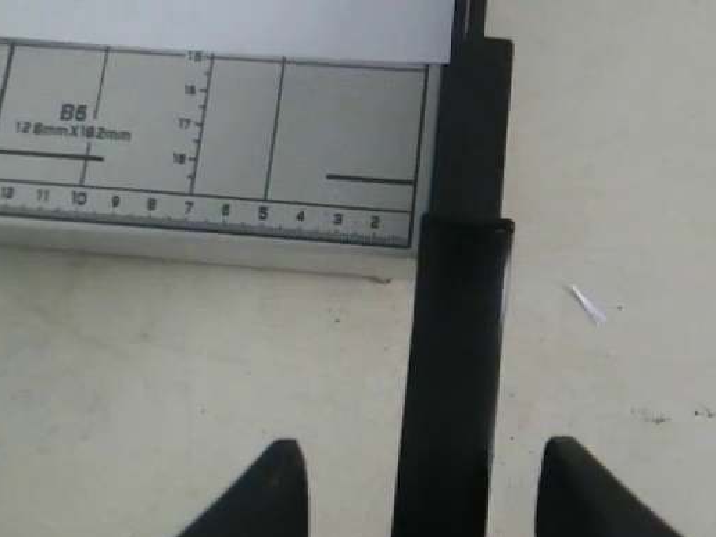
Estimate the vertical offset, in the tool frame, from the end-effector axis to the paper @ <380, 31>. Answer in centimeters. The gripper should go 7.6 cm up.
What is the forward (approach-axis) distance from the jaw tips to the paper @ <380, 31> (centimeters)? Still 10.8 cm.
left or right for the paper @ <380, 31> That's left.
